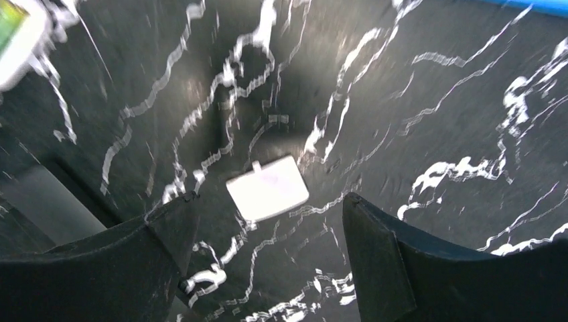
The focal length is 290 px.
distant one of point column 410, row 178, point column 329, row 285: Point column 329, row 285.
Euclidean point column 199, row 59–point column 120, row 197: 11.0 centimetres.
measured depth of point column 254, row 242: 22.2 centimetres.
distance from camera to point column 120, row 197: 19.8 centimetres.
